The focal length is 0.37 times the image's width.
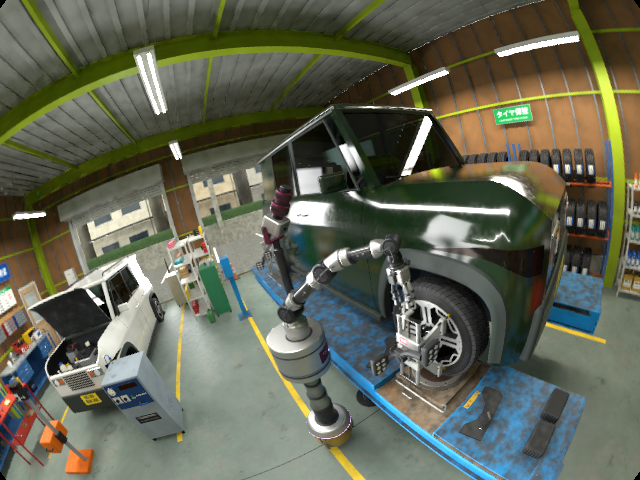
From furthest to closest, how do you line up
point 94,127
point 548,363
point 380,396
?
point 94,127
point 548,363
point 380,396

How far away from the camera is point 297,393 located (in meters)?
2.255

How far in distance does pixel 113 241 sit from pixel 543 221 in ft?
58.869

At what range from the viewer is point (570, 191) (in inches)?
86.79

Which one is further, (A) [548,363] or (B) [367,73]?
(B) [367,73]

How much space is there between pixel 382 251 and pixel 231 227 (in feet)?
41.872

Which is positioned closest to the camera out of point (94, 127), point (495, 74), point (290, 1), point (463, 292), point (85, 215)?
point (463, 292)

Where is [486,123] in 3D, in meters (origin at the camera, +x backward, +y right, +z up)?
(-3.194, 2.998, 2.098)

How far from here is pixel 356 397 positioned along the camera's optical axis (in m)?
2.044

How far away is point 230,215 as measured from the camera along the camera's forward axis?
1298.9cm

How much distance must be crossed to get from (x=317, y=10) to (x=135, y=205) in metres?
15.310

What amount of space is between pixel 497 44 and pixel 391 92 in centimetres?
229.3

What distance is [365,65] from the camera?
4442 millimetres

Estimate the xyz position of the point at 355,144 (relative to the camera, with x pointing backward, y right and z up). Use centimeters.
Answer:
(-137.6, 21.9, 58.8)

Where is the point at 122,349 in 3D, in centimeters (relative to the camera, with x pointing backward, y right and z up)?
(-219.6, -267.6, -148.4)

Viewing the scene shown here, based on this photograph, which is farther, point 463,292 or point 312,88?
point 312,88

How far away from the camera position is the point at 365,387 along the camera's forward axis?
1.376 metres

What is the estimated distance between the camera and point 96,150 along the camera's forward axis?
3.827 metres

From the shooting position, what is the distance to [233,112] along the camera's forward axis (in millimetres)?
5630

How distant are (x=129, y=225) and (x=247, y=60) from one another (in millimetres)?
13490

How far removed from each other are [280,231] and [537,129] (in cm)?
426.1

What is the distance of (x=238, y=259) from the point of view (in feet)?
27.756
